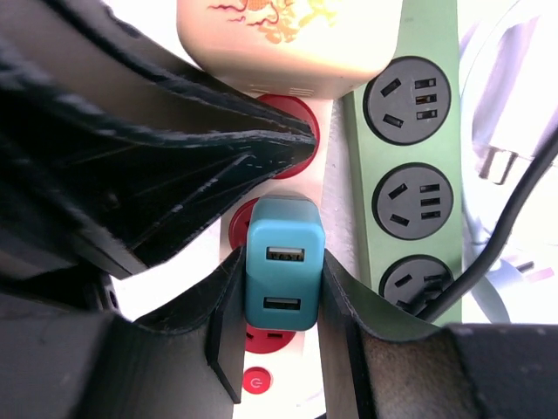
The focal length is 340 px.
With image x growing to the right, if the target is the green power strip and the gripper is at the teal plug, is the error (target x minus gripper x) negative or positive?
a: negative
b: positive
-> b: positive
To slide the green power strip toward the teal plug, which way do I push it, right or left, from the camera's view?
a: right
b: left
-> b: left
